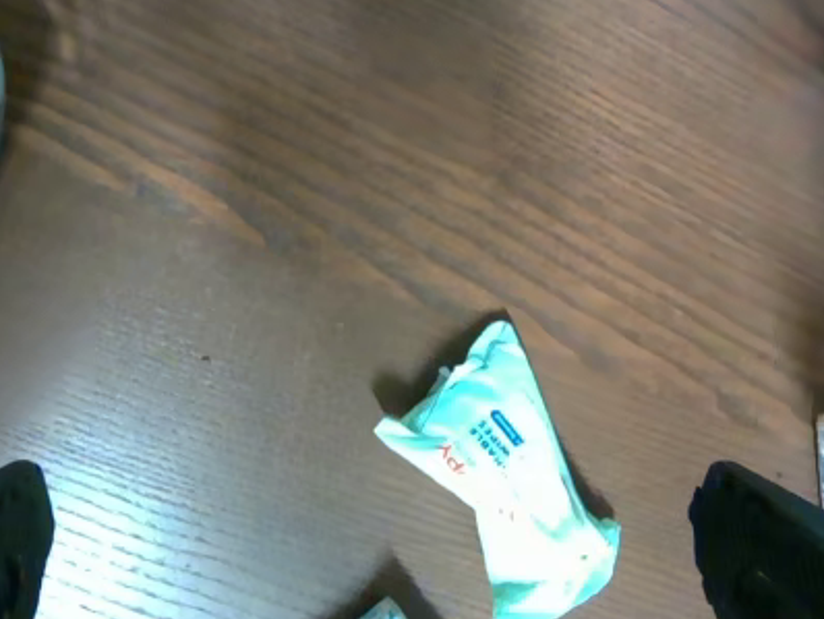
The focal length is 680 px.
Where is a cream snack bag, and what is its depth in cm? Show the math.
Position in the image: (477, 439)
Edge pixels: (441, 374), (585, 599)
Apparent span = √((585 - 441)² + (599 - 374)²) = 267 px
Actual span ≈ 11.2 cm
Depth = focal length × actual span / apparent span = 680 × 11.2 / 267 = 28.5 cm
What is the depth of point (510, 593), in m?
0.281
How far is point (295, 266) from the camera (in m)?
0.299
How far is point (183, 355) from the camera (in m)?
0.287
